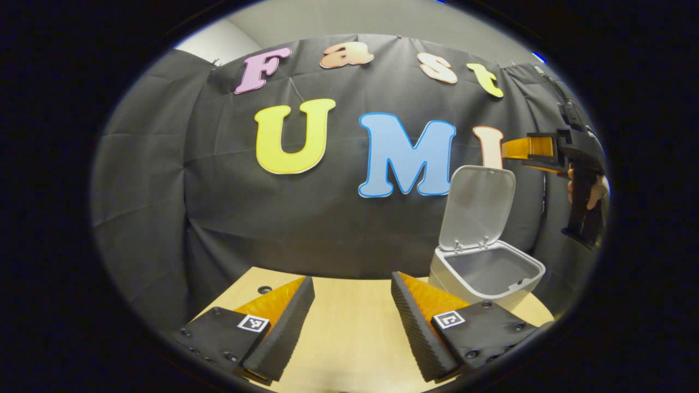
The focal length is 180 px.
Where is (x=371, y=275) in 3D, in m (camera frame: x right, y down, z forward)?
(0.099, 0.361, 0.678)

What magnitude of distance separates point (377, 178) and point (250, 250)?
2.178 ft

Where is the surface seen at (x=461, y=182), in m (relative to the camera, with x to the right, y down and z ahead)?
(0.250, -0.046, 0.326)

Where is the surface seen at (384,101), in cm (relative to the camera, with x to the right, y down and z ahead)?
(14.7, -46.4, 59.9)

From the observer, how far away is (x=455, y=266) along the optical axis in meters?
0.36

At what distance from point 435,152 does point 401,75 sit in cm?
45.2

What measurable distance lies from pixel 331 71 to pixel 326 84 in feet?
0.34

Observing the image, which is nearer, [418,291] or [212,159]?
[418,291]

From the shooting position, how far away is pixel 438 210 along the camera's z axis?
0.63m

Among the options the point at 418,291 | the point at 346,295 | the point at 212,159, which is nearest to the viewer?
the point at 418,291

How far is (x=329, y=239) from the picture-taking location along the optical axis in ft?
2.18

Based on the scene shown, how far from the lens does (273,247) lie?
681mm

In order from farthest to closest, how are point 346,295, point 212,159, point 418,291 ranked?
1. point 212,159
2. point 346,295
3. point 418,291

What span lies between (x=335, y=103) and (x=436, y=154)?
1.547 ft

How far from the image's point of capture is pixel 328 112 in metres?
0.61

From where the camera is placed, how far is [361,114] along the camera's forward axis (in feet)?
2.00

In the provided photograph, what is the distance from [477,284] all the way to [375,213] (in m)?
0.46

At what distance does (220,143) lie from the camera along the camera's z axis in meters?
0.64

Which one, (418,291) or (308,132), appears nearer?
(418,291)

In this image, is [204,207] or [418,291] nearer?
[418,291]

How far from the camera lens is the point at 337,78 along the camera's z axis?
0.60m

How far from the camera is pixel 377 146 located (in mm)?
618

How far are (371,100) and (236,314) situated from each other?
0.78 metres
